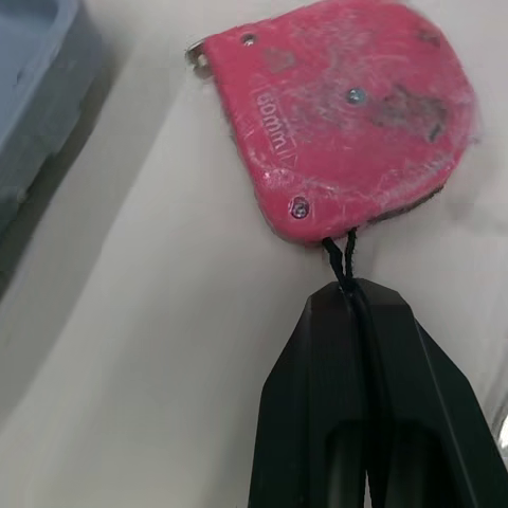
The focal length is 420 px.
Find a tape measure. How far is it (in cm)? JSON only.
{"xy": [347, 106], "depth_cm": 9.9}
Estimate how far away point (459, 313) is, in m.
0.10
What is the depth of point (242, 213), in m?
0.11
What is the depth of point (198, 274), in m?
0.10
